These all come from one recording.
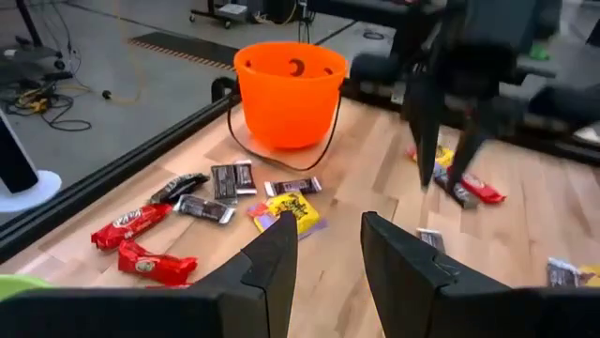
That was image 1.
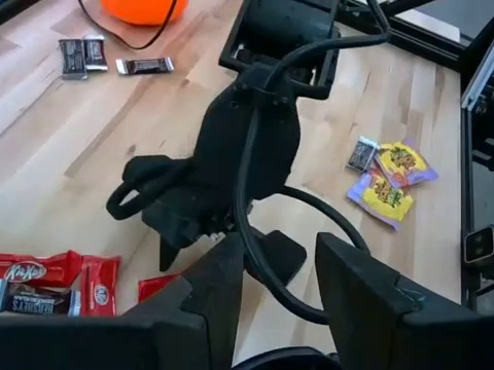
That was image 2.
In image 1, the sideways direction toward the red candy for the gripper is left.
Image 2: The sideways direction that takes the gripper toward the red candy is left.
